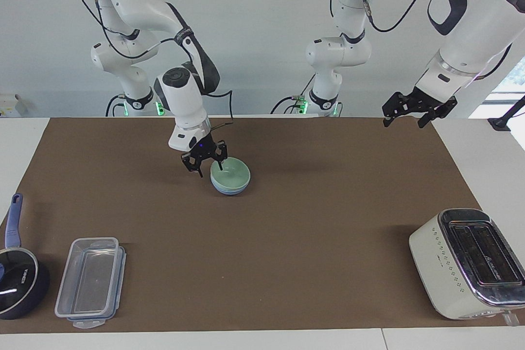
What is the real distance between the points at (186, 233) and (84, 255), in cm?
30.2
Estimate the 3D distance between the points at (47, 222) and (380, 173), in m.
1.151
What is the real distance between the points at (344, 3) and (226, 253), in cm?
90.4
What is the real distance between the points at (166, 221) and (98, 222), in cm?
21.4
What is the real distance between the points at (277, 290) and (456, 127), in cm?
104.4
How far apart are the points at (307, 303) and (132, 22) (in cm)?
88.7
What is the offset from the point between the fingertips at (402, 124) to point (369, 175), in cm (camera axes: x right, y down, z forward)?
6.2, 13.0, 31.6
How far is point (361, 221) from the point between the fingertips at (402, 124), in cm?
35.0
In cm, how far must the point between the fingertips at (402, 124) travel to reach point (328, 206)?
35.7
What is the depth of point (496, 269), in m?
0.719
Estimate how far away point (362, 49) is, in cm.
110.8
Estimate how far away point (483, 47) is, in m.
0.509
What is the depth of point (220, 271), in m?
0.874
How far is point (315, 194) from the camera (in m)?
1.039
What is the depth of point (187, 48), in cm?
81.1
